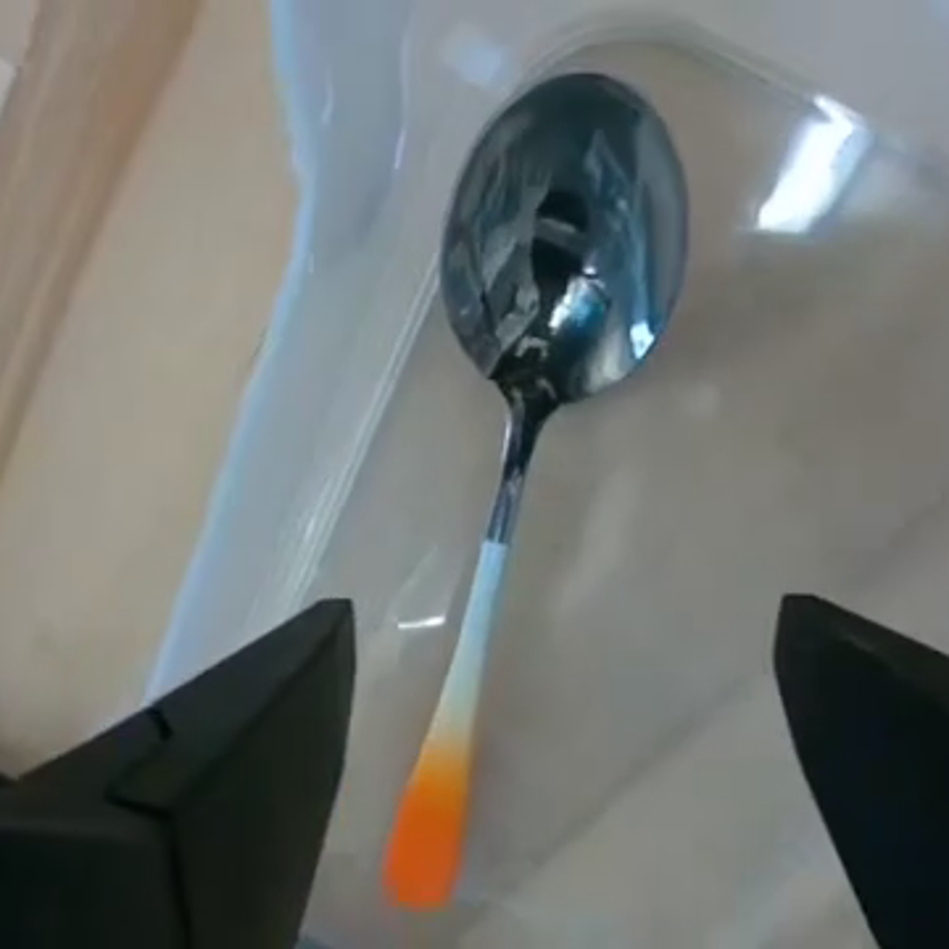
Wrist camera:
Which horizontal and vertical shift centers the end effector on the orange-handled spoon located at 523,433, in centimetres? left by 0.5 centimeters, up by 1.7 centimeters
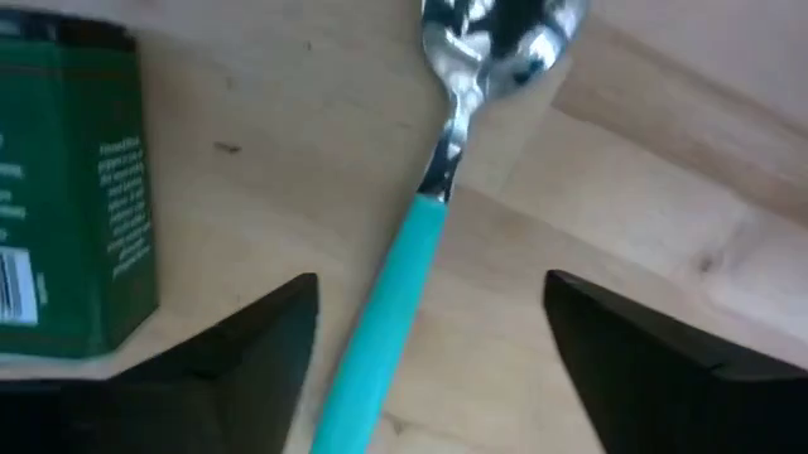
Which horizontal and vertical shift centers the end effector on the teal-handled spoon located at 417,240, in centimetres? left by 0.6 centimeters, up by 1.2 centimeters
